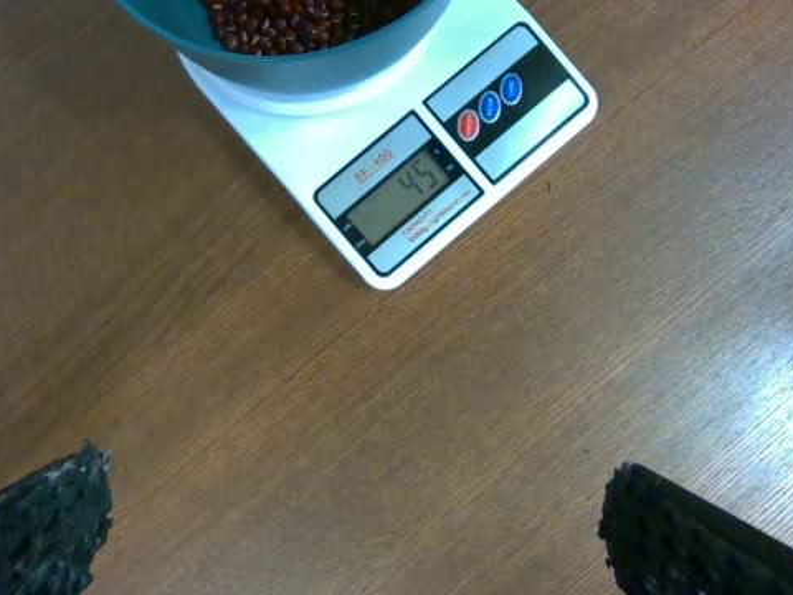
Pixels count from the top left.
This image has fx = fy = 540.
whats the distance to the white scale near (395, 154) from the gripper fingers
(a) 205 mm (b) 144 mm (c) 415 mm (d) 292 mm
(a)
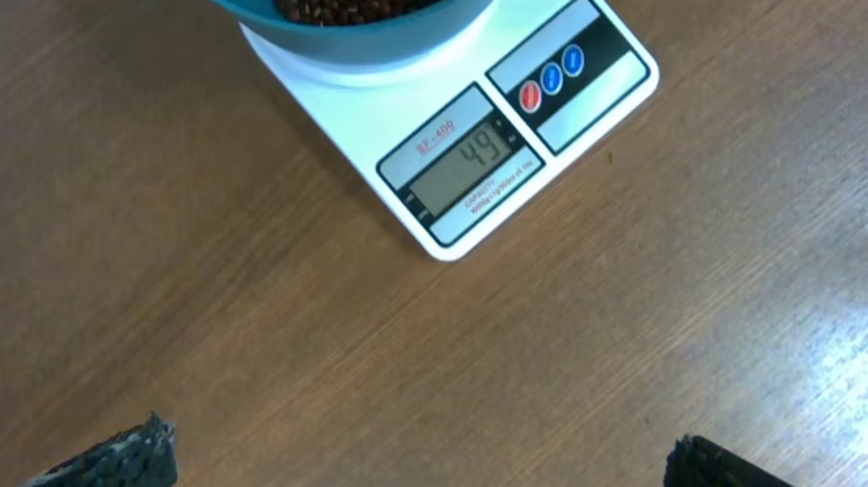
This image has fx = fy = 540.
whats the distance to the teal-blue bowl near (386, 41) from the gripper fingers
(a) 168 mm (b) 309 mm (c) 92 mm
(a)
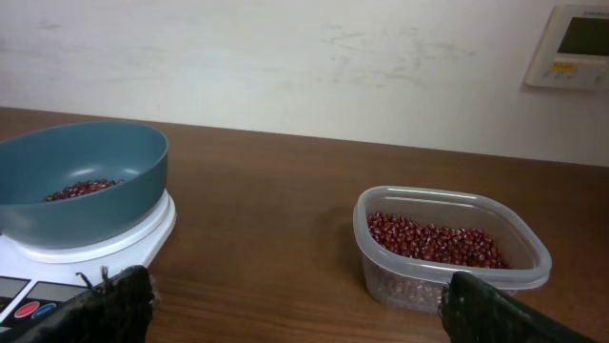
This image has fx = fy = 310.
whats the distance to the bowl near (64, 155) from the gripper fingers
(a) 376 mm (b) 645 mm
(a)
